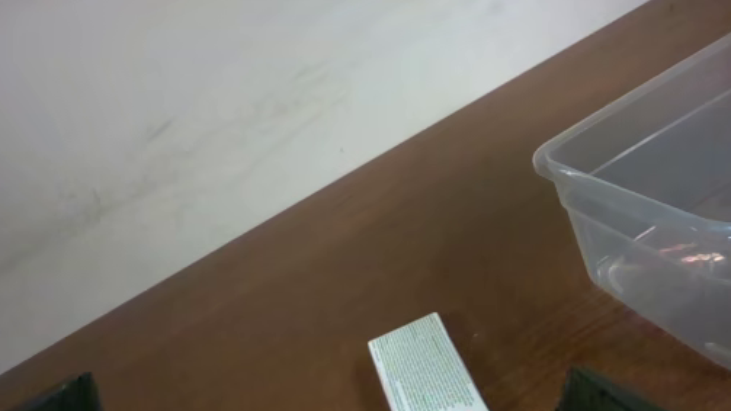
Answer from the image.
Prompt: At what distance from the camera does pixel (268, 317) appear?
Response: 0.441 meters

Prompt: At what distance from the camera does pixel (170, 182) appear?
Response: 0.575 meters

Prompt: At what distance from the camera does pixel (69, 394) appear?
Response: 0.079 meters

